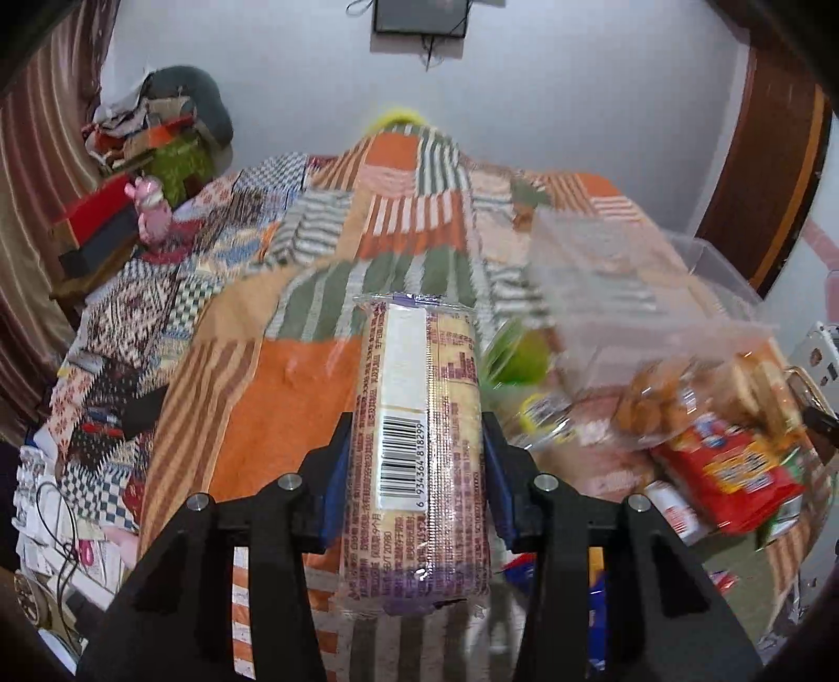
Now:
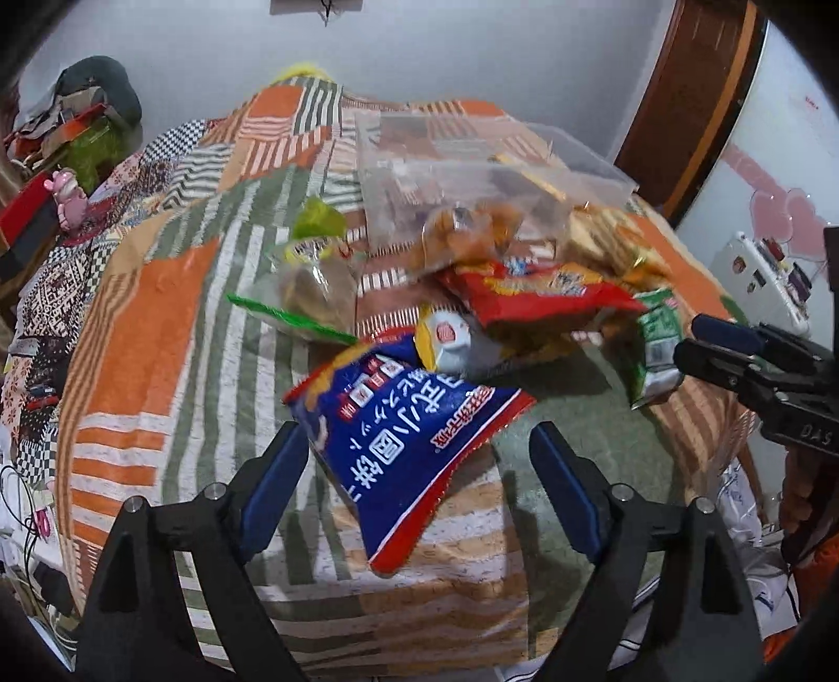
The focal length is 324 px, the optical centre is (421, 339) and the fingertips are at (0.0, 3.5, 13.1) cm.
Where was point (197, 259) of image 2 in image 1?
[345, 355]
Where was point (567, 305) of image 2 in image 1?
[763, 502]
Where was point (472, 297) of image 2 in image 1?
[695, 484]
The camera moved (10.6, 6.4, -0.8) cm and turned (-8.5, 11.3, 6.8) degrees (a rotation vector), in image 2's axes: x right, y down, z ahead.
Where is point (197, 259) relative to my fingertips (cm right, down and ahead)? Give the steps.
Match in image 1: (345, 355)
Lens distortion: too large to triangulate
Depth by eye ~ 24.9 cm
Right of the camera ~ -21.4 cm
Down from the camera ~ -7.7 cm
Offset = (right, down, depth) - fingertips = (-21.4, -7.7, 24.9) - (0.0, 3.5, 13.1) = (-21.4, -11.2, 11.8) cm
Would the fingertips close on that exact spot? no
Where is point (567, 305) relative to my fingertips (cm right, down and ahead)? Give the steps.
Match in image 1: (763, 502)
Lens distortion: too large to triangulate
Depth by eye ~ 12.8 cm
Right of the camera ~ 6.2 cm
Down from the camera ~ -1.5 cm
Offset = (right, down, depth) - fingertips = (6.2, -1.5, 12.8) - (0.0, 3.5, 13.1) = (6.2, -5.0, -0.3) cm
Would the fingertips close on that exact spot? no
